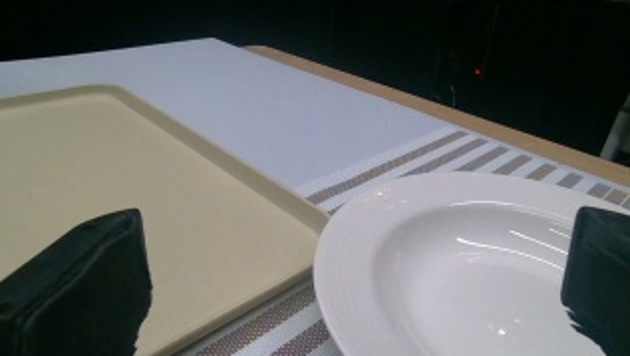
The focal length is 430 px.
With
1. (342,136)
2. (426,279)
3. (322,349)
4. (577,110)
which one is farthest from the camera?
(577,110)

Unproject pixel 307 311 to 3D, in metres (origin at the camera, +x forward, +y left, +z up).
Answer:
(0.218, 0.004, -0.068)

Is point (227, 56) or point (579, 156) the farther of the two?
point (227, 56)

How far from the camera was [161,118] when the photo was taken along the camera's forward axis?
41.0 cm

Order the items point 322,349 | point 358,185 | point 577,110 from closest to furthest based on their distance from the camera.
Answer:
point 322,349
point 358,185
point 577,110

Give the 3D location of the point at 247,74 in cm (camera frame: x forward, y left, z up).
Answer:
(59.2, 9.2, 14.0)

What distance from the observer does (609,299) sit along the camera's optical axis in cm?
7.6

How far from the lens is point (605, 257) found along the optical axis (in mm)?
77

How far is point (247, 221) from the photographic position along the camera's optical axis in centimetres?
28.4

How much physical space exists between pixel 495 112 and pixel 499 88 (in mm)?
100

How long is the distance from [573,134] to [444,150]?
4.876 feet

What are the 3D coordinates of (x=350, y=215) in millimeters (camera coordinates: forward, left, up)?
(240, -20, -21)

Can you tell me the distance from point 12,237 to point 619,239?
295 mm

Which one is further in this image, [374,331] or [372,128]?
[372,128]

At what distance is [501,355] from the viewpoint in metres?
0.194

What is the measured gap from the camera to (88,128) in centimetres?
40.3

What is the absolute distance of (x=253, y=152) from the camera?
38.1 cm

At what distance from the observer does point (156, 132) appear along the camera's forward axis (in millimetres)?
402

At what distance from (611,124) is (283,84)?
1.444m

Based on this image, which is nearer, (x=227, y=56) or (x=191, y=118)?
(x=191, y=118)

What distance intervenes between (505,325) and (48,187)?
307 millimetres

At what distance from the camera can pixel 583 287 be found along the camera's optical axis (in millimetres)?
82

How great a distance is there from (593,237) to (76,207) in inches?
11.62
